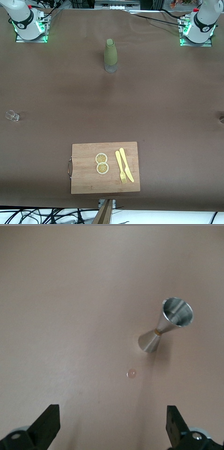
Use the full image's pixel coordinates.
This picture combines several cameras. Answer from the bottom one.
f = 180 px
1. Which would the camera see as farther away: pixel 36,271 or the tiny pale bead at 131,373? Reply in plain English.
Pixel 36,271, I'd say.
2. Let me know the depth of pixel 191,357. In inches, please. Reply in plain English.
13.8 inches.
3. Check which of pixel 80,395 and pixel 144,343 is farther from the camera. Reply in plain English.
Pixel 144,343 lies farther out.
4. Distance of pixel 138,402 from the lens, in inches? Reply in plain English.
11.6 inches, roughly.
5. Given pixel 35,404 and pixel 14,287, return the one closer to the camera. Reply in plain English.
It's pixel 35,404.
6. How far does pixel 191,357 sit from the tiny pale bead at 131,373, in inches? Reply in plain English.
Straight line: 5.2 inches.
